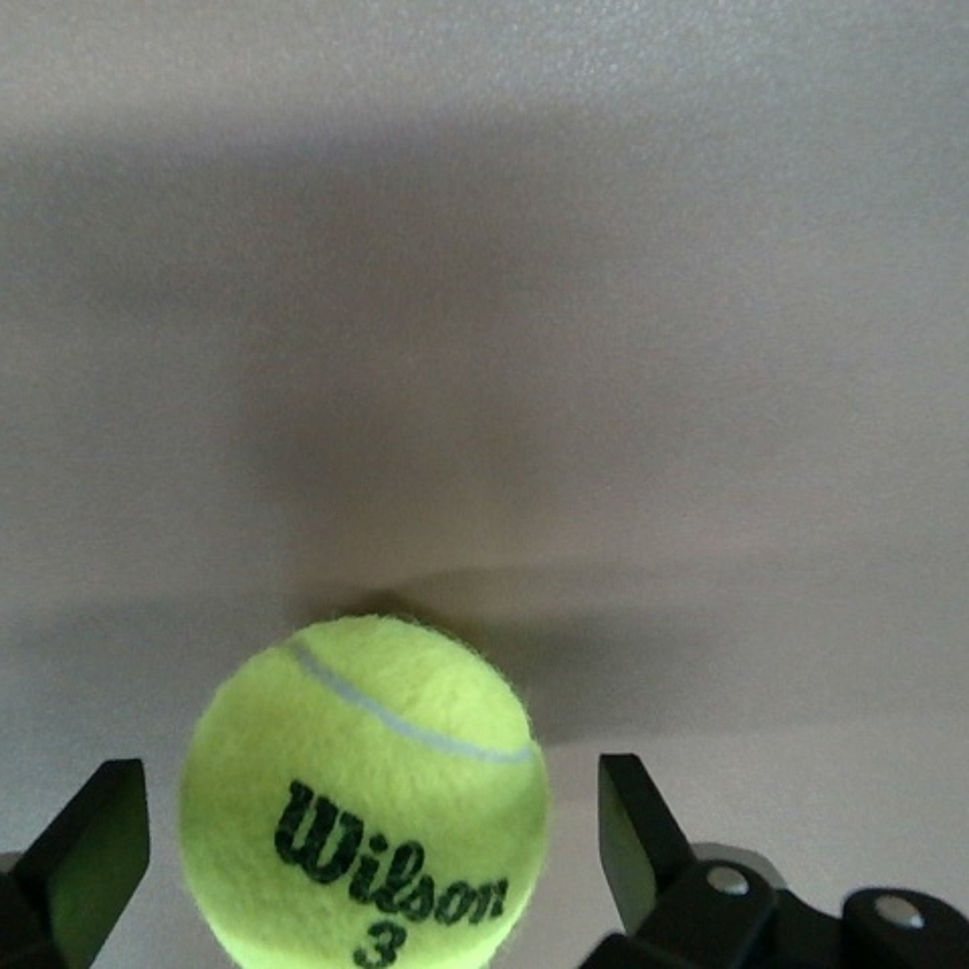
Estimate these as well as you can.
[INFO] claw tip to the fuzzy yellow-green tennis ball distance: 4.2 centimetres.
